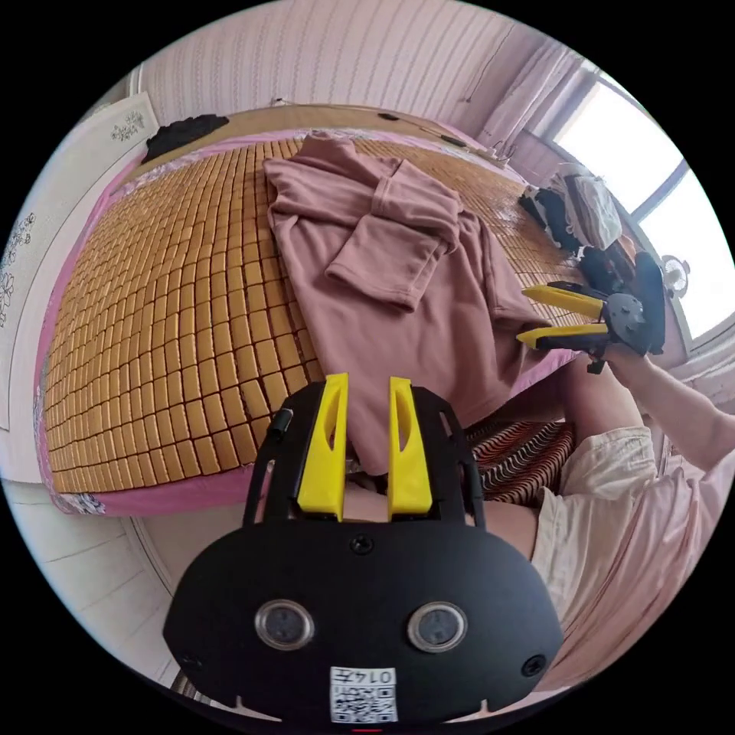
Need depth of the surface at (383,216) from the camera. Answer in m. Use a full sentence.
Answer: The z-distance from the camera to the surface at (383,216) is 0.309 meters.
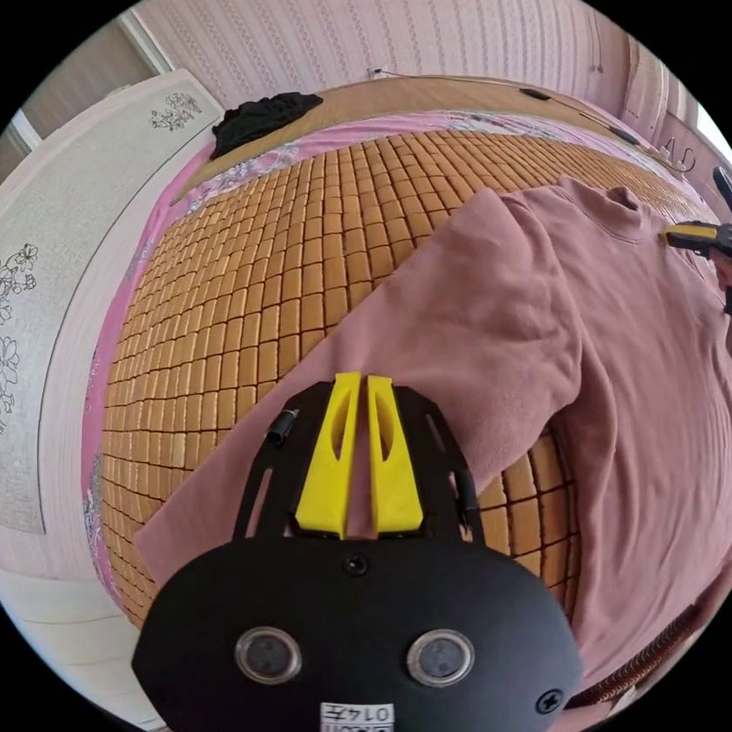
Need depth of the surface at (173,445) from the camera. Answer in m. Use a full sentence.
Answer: The z-distance from the camera to the surface at (173,445) is 0.217 meters.
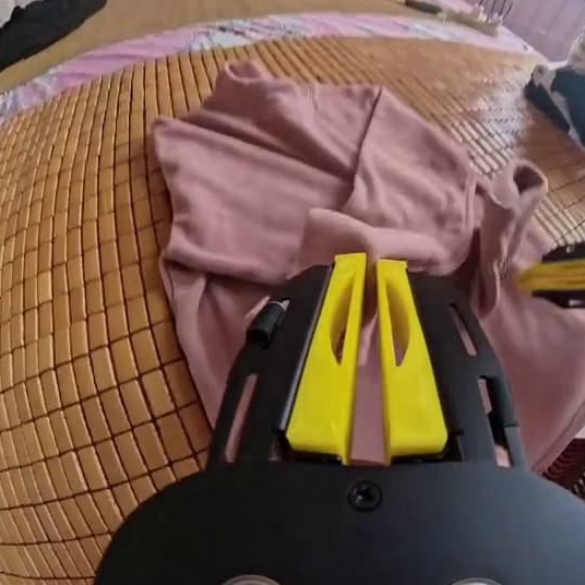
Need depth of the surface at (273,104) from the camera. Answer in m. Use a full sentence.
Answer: The z-distance from the camera to the surface at (273,104) is 0.387 meters.
